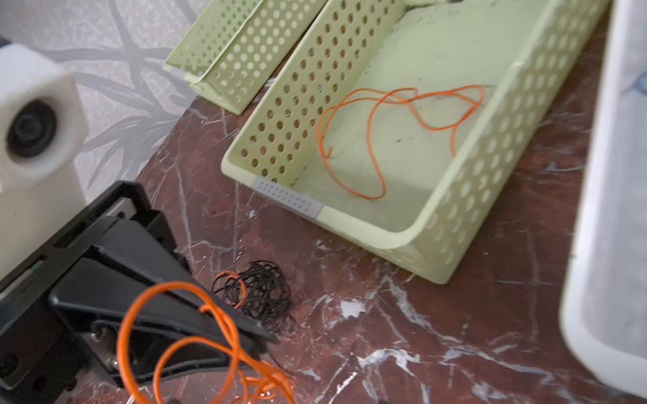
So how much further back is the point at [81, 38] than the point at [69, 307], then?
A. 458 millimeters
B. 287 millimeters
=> A
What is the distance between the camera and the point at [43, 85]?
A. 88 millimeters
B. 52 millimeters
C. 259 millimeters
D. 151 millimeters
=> A
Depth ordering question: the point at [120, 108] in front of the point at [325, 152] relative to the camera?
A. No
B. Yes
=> A
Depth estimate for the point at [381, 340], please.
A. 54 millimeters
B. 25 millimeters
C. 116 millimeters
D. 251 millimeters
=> D
